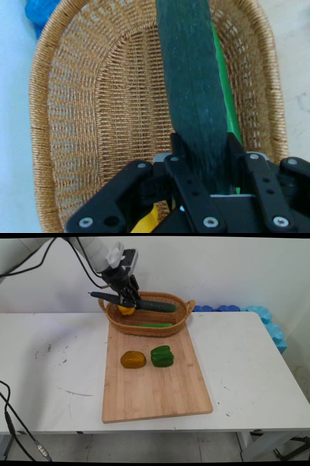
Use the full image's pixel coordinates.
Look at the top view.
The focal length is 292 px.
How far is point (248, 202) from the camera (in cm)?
11.4
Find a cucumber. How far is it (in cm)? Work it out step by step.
Location: (193, 87)
Endpoints: (167, 100), (222, 91)
Apparent size = sqrt((222 - 167)**2 + (100 - 91)**2) = 56 px
Physical size ~ 3.5 cm
Depth = focal length * physical size / apparent size = 292 * 3.5 / 56 = 18.2 cm
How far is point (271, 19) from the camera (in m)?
0.315
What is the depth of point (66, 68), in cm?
34.5
